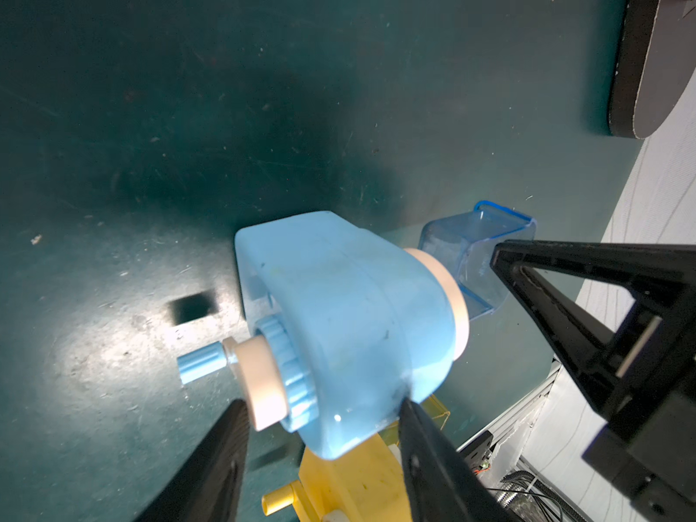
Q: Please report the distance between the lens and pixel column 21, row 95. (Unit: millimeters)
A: 74mm.
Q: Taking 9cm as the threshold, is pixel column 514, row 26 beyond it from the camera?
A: Yep.
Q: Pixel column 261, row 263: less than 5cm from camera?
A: Nope.
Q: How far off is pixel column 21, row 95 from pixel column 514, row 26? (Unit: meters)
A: 0.223m.
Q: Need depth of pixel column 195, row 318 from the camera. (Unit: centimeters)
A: 13.0cm.
